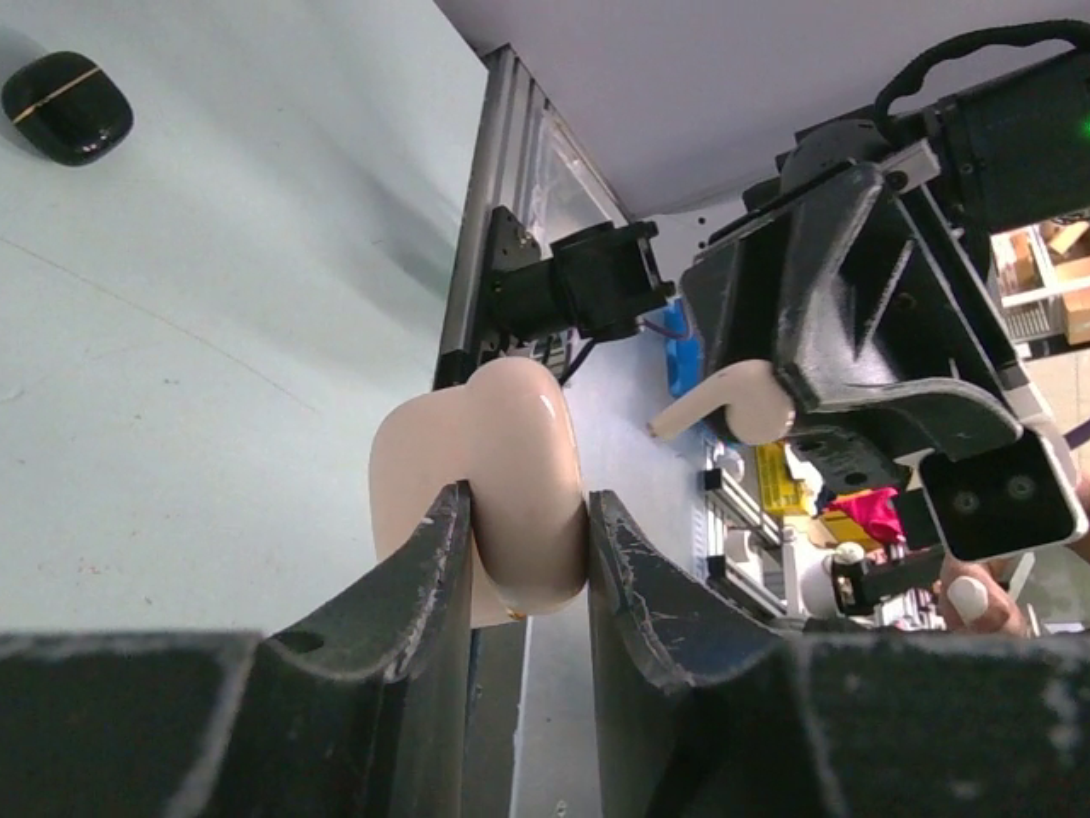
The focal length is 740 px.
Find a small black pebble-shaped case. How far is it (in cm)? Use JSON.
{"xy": [65, 106], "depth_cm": 33.1}
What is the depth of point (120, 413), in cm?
34.6
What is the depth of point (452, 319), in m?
0.590
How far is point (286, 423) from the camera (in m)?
0.429
